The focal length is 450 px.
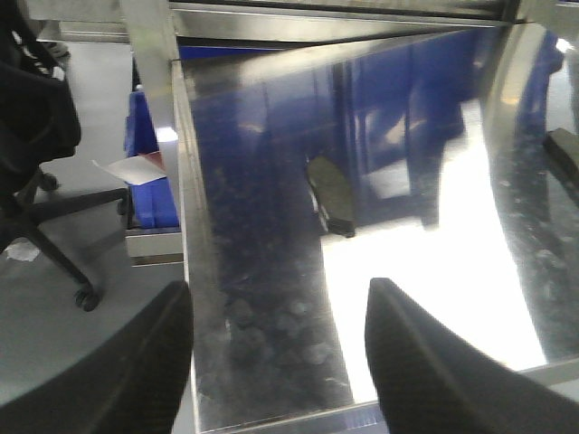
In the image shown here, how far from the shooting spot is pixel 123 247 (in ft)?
4.67

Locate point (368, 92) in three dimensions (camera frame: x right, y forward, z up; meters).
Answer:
(0.119, 0.607, 0.140)

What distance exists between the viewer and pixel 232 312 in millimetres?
356

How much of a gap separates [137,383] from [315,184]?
394 millimetres

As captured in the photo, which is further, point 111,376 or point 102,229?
point 102,229

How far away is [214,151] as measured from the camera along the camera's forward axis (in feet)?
1.70

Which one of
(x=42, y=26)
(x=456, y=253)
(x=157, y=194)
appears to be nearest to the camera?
(x=456, y=253)

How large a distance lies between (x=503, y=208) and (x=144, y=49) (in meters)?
0.52

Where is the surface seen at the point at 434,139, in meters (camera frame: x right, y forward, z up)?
(0.179, 0.524, 0.066)

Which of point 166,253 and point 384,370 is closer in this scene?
point 384,370

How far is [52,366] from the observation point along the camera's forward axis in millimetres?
1135

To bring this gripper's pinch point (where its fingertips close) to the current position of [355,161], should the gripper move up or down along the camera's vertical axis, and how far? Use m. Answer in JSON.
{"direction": "up", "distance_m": 0.069}

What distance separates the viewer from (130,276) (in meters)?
1.35

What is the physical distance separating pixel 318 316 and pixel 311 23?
50.3 cm

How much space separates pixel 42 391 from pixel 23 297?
4.677ft

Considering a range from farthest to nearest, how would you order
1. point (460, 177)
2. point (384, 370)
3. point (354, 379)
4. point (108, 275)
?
1. point (108, 275)
2. point (460, 177)
3. point (354, 379)
4. point (384, 370)

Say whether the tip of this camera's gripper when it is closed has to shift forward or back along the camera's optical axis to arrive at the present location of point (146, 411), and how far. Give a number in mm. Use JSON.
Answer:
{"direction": "back", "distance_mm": 42}

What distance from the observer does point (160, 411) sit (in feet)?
0.29

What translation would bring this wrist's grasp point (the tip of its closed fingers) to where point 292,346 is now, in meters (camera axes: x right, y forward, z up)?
(0.008, 0.213, -0.083)

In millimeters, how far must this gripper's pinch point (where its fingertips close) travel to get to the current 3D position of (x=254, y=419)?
212

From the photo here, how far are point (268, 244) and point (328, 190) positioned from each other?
0.09 m

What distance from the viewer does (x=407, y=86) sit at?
2.028 ft

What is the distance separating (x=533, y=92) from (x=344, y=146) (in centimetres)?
28.6

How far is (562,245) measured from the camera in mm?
405

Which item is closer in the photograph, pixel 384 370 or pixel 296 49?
pixel 384 370

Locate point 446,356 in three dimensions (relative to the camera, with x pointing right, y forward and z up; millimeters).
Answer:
(29, 80, -29)

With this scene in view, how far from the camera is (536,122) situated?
54.8 cm
